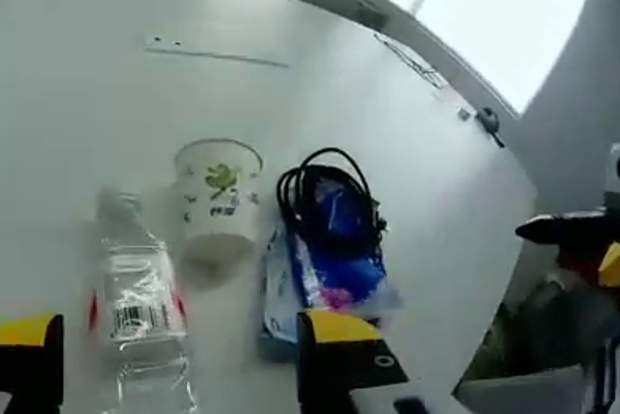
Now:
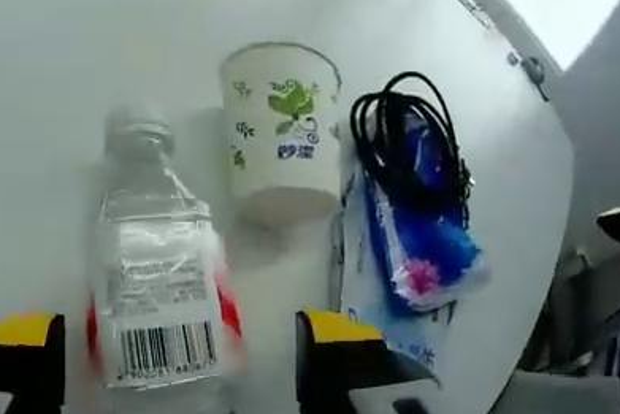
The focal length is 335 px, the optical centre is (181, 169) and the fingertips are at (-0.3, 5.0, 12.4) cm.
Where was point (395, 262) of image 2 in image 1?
[312, 288]
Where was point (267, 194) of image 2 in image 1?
[203, 240]
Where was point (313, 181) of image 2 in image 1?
[234, 231]
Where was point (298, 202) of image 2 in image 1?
[225, 245]
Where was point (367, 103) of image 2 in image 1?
[290, 176]
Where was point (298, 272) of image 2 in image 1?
[233, 295]
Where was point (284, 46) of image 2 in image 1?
[219, 142]
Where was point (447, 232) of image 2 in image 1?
[360, 267]
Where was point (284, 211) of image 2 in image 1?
[216, 252]
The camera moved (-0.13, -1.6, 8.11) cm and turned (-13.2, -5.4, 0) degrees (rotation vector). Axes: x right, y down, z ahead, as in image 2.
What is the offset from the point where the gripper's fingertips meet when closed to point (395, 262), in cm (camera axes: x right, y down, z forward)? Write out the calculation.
Same point in image 1: (312, 288)
Lens distortion: too large to triangulate
Depth ≈ 16.6 cm
Right of the camera ≈ 12.9 cm
Down from the camera ≈ 5.6 cm
From the fingertips = (right, down, depth) − fingertips = (12.9, 5.6, 16.6) − (-0.3, 5.0, 12.4) = (13.2, 0.6, 4.2) cm
Between the fingers? no
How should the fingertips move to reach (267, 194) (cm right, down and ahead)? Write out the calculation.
Same point in image 1: (203, 240)
Lens distortion: small
With the camera's turn undone = (203, 240) rotated by (13.2, 5.4, 0) degrees = (234, 162)
Disparity in x = 234 − 267 = -33 px
Pixels from centre = 234 − 181 = 53 px
Depth = (focal length × move right − pixels from centre × move ahead) / disparity = (335 × (-0.13) − 53 × 8.11) / (-33) = (-43.55 − 429.83) / (-33) = -473.38 / (-33) = 14.3 cm
Right of the camera = (x − centre x) × depth / focal length = (267 − 181) × 14.3 / 335 = 3.7 cm
Down from the camera = (y − centre y) × depth / focal length = (194 − 169) × 14.3 / 335 = 1.1 cm
From the fingertips = (right, down, depth) − fingertips = (3.7, 1.1, 14.3) − (-0.3, 5.0, 12.4) = (4.0, -3.9, 1.9) cm
Between the fingers? no
